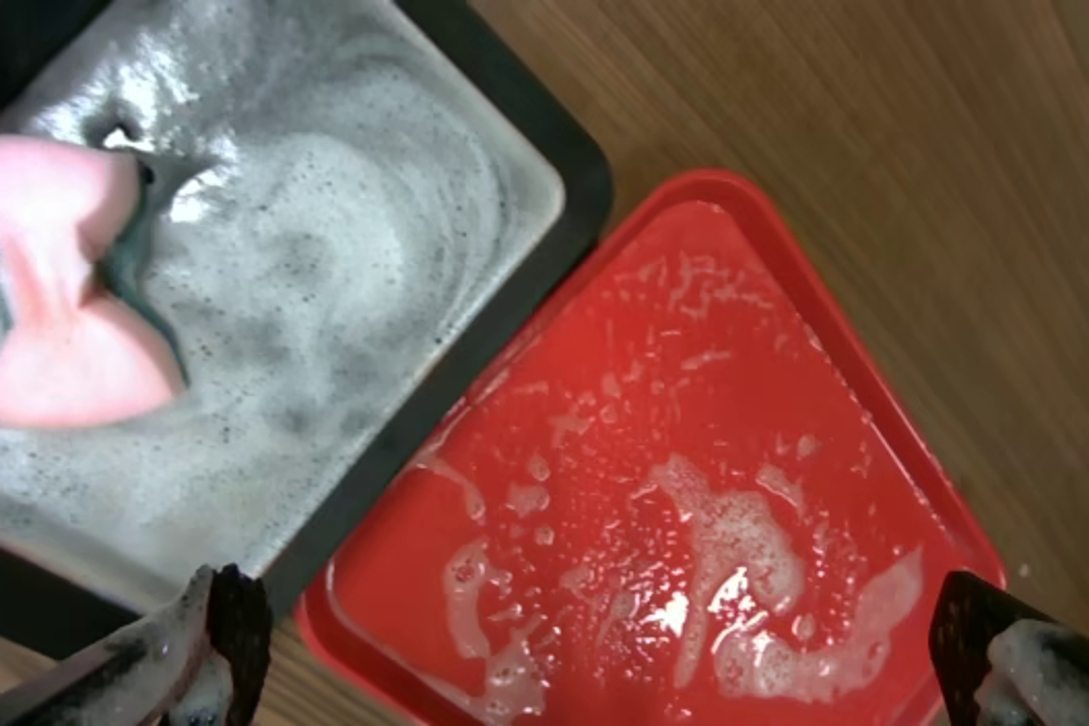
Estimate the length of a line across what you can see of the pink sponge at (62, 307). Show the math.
Real size ≈ 10.1 cm
Edge pixels: (28, 137), (86, 426)
Size in the image = sqrt((86 - 28)^2 + (426 - 137)^2) = 295 px
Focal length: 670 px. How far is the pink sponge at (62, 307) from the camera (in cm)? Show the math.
Distance from the camera = focal length * real size / size in the image = 670 * 10.1 / 295 = 22.9 cm
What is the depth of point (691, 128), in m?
0.332
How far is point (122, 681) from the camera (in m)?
0.068
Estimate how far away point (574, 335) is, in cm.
32.2
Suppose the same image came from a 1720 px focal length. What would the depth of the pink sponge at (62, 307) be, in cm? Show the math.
Distance from the camera = focal length * real size / size in the image = 1720 * 10.1 / 295 = 58.9 cm
